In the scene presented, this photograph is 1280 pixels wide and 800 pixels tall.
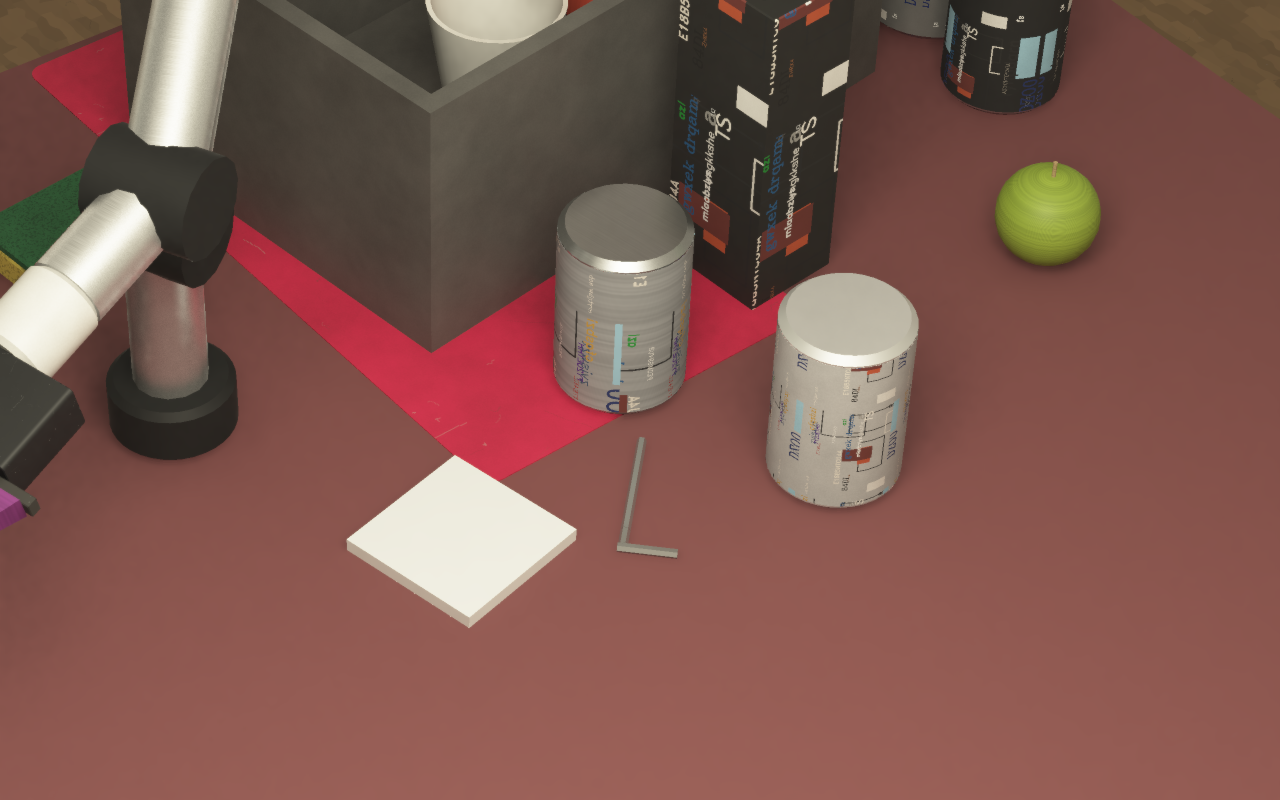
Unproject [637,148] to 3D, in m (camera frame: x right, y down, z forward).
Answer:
(-0.001, -0.145, 1.966)

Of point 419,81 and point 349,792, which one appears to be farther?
point 419,81

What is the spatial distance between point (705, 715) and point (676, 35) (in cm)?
42.4

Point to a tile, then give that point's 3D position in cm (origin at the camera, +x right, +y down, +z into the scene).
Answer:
(461, 540), at (-9.4, 7.4, 179.7)

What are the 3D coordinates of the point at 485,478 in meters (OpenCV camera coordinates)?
(-0.083, 0.042, 1.832)

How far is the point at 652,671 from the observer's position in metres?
1.74

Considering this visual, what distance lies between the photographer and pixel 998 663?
5.766 feet

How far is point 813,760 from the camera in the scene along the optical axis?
1.70m

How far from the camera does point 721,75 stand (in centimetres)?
187.0

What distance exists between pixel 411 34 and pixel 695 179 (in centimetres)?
28.0

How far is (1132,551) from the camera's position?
182.1 centimetres

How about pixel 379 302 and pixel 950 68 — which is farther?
pixel 950 68

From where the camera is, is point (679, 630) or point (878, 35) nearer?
point (679, 630)

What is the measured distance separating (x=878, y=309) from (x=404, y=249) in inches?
10.77

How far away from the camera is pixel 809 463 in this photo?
1.81 metres

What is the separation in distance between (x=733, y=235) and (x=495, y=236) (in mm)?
136

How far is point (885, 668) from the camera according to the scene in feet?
5.75

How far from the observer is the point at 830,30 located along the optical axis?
1.85m
